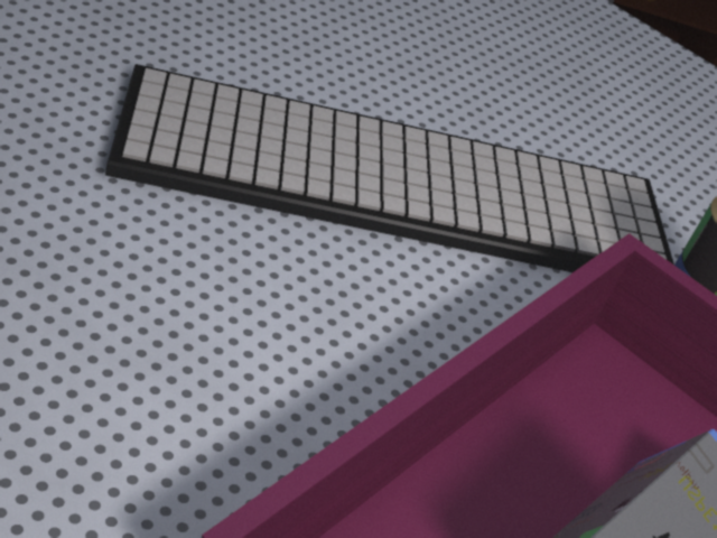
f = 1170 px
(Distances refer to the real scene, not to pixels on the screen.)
Q: Next, the distance between pixel (55, 370) and pixel (692, 75).
A: around 75 cm
Q: How far does the keyboard located at (375, 174) sit from pixel (666, 378)?
A: around 26 cm
Q: Answer this for the image: pixel (55, 370) closer to the camera than the keyboard located at (375, 174)? Yes or no?
A: yes
Q: Could you check which is nearer to the camera, pixel (400, 367) or pixel (518, 30)?
A: pixel (400, 367)
Q: What's the depth of pixel (561, 70) in this frame?
A: around 111 cm
Q: Which is at a greater distance from the camera, pixel (666, 378) or pixel (692, 75)?
A: pixel (692, 75)
Q: How far is it from pixel (400, 367) over to pixel (317, 183)?
A: around 17 cm
Q: Estimate the distance from the camera to pixel (317, 183).
A: around 85 cm
